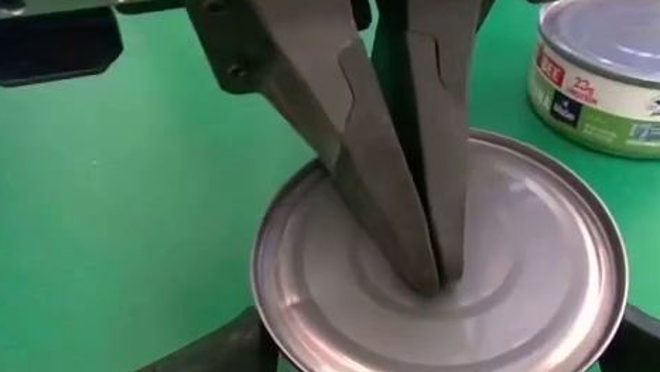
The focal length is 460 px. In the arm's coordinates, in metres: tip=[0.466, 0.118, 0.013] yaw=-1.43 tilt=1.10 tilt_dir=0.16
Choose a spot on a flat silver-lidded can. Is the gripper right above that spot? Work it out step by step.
Flat silver-lidded can: pixel (445, 297)
Where the gripper would land: (438, 323)
Error right in the picture ≈ 0.001 m
Error up in the picture ≈ 0.000 m
Picture right, in the arm's axes = (cos(yaw), sin(yaw)) = (cos(-1.43), sin(-1.43)) = (0.140, -0.990)
Picture up, in the arm's axes = (-sin(yaw), cos(yaw)) = (0.990, 0.140)
Move = error right · picture right + error up · picture up = 0.001 · (0.140, -0.990) + 0.000 · (0.990, 0.140) = (0.000, -0.001) m
New position = tip + move = (0.466, 0.118) + (0.000, -0.001) = (0.466, 0.117) m
Distance to move = √(0.000² + (-0.001)²) = 0.001 m
Lined up (within 0.02 m)? 0.001 < 0.02, so yes
